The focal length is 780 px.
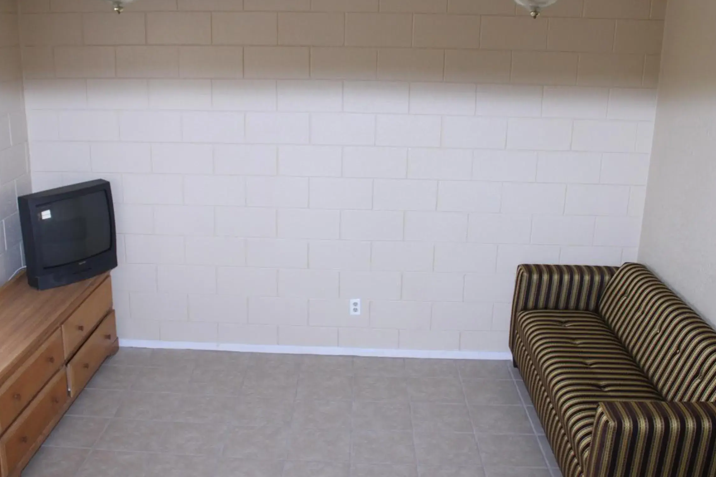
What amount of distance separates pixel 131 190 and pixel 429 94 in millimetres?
1894

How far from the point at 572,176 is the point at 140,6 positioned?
2.71 metres

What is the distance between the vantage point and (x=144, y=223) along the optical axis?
15.8 feet

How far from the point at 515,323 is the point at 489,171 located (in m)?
0.92

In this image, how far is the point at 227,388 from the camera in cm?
454

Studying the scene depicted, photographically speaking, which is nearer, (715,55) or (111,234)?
(715,55)

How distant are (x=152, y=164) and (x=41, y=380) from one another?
1.53 meters

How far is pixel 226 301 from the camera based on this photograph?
496cm

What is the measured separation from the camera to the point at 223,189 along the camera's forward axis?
4.75 metres

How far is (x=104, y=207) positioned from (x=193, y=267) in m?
0.67

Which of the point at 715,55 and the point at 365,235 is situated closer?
the point at 715,55

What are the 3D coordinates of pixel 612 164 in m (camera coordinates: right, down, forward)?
(1.49, -0.43, 4.71)

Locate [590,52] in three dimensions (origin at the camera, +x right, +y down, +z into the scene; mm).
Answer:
(1310, -1053, 4537)

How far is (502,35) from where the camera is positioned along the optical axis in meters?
4.49

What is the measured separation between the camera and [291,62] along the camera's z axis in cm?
453

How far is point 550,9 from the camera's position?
4.46m

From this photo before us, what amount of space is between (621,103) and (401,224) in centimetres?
144

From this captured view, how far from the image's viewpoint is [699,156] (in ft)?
13.2

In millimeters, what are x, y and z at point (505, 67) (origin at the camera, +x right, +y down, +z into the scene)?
(839, -973, 4544)

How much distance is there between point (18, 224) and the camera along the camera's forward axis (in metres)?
4.59
